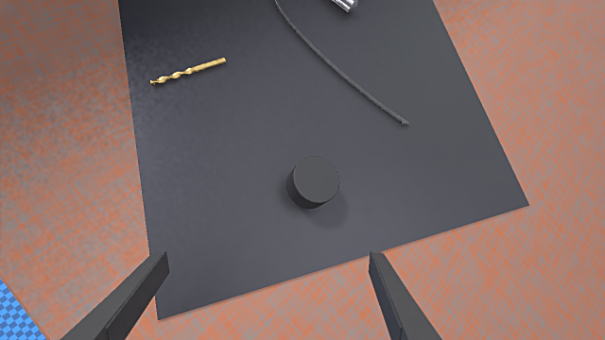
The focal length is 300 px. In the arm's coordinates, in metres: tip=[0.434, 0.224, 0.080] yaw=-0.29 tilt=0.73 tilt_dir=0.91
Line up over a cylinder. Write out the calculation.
Cylinder: at (313, 182)
Where the gripper would land if it went straight down: (225, 273)
Gap right in the picture ≈ 0.063 m
Gap up in the picture ≈ 0.071 m
Picture right, in the arm's axes = (cos(yaw), sin(yaw)) = (cos(-0.29), sin(-0.29)) = (0.958, -0.286)
Picture up, in the arm's axes = (-sin(yaw), cos(yaw)) = (0.286, 0.958)
Move = gap right × picture right + gap up × picture up = 0.063 × (0.958, -0.286) + 0.071 × (0.286, 0.958) = (0.081, 0.050) m
New position = tip + move = (0.434, 0.224) + (0.081, 0.050) = (0.515, 0.274) m
Length of the move = √(0.081² + 0.050²) = 0.095 m
Lined up before moving (within 0.02 m)? 0.095 ≥ 0.02, so no
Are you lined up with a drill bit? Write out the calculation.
Drill bit: at (190, 71)
Where the gripper would land if it went straight down: (225, 273)
Gap right in the picture ≈ -0.047 m
Gap up in the picture ≈ 0.171 m
Picture right, in the arm's axes = (cos(yaw), sin(yaw)) = (cos(-0.29), sin(-0.29)) = (0.958, -0.286)
Picture up, in the arm's axes = (-sin(yaw), cos(yaw)) = (0.286, 0.958)
Move = gap right × picture right + gap up × picture up = -0.047 × (0.958, -0.286) + 0.171 × (0.286, 0.958) = (0.004, 0.177) m
New position = tip + move = (0.434, 0.224) + (0.004, 0.177) = (0.438, 0.401) m
Length of the move = √(0.004² + 0.177²) = 0.177 m
Lined up (within 0.02 m)? 0.177 ≥ 0.02, so no
